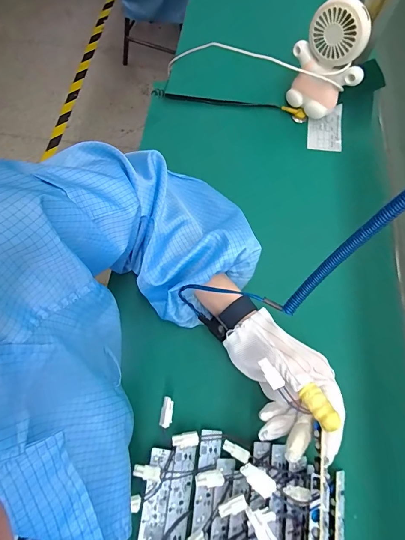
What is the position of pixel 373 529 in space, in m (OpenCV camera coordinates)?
(0.169, 0.252, 0.389)

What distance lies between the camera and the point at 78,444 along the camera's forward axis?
0.256 m

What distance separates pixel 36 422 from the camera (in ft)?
0.740

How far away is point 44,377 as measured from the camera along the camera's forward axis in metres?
0.220

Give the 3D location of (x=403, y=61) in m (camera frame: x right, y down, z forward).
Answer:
(0.486, -0.510, 0.756)

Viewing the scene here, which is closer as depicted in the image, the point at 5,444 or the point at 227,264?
the point at 5,444

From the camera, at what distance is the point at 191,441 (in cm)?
36.0

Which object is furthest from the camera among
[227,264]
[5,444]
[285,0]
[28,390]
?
[285,0]

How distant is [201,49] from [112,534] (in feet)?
1.993

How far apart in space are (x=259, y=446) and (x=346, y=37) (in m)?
0.500

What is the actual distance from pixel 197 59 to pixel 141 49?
4.116 ft

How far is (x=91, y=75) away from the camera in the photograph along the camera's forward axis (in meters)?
1.561

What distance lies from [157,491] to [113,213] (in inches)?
10.88

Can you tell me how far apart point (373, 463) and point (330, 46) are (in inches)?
20.33

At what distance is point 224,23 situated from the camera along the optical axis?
0.780 m

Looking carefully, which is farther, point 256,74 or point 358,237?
point 256,74

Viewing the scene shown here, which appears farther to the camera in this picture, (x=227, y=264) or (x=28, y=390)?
(x=227, y=264)

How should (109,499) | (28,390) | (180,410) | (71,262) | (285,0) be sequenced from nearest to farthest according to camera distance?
(28,390) → (71,262) → (109,499) → (180,410) → (285,0)

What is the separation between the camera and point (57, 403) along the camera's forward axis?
0.233 metres

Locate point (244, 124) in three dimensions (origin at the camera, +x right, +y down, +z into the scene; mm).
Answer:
(67, -237, 505)

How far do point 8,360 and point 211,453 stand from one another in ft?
0.829

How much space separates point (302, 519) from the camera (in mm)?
357

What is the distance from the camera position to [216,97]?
1.703ft
